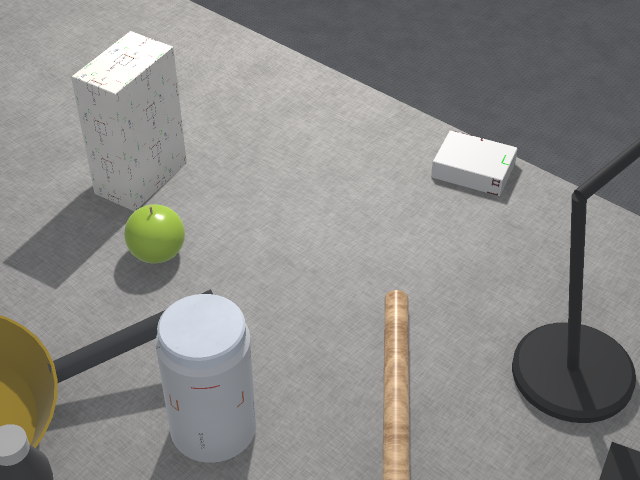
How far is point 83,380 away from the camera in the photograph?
1.062m

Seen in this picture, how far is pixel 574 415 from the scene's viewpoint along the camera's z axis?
1.014 m

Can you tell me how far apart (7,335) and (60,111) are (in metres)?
0.405

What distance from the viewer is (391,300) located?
3.628 feet

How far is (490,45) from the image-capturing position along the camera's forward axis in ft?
10.244

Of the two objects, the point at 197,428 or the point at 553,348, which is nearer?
the point at 197,428

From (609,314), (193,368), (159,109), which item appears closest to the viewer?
(193,368)

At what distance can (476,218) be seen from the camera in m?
1.229

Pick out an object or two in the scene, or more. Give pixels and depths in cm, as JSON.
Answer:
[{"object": "box", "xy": [474, 162], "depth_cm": 125.9}]

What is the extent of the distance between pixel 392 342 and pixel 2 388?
389mm

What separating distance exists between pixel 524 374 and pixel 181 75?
2.127 feet

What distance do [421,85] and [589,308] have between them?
1921mm

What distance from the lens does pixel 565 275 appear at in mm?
1164

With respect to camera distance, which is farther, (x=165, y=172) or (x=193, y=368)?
(x=165, y=172)

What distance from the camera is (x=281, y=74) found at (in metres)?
1.428

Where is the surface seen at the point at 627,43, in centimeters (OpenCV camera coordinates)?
(90.6, -57.9, 313.0)

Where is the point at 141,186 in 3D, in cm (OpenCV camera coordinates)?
(-20.6, -6.2, 122.8)

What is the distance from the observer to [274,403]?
41.01 inches
